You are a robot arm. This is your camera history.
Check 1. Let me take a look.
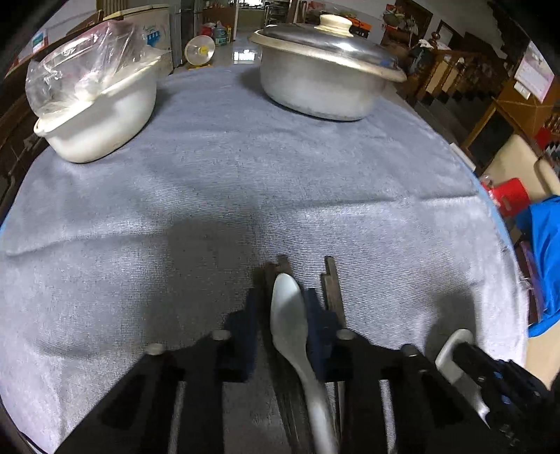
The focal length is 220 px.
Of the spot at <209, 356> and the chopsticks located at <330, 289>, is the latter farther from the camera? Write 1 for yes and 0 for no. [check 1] 1
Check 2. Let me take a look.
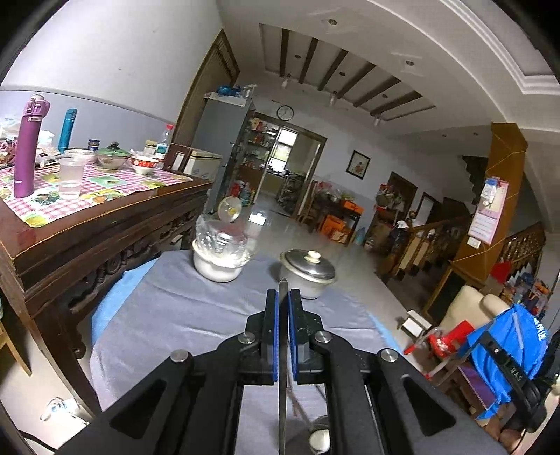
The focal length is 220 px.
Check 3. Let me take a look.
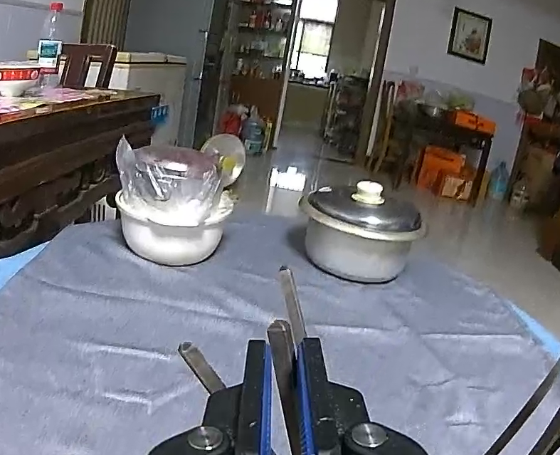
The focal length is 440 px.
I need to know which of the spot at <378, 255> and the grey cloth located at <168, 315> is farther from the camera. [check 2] the spot at <378, 255>
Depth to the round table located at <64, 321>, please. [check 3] 45.4 centimetres
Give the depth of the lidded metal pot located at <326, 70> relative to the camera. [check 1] 17.4 centimetres
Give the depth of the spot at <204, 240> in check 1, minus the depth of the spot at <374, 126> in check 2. -391.5 centimetres
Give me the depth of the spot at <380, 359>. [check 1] 6.5 centimetres
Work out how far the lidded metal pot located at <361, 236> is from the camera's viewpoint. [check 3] 63.9 centimetres
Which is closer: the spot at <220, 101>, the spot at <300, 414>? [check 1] the spot at <300, 414>
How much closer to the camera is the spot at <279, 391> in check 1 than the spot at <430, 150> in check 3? 419.6 centimetres
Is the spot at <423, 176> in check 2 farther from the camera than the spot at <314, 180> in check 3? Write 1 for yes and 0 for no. 1
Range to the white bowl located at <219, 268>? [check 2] 58.9 centimetres
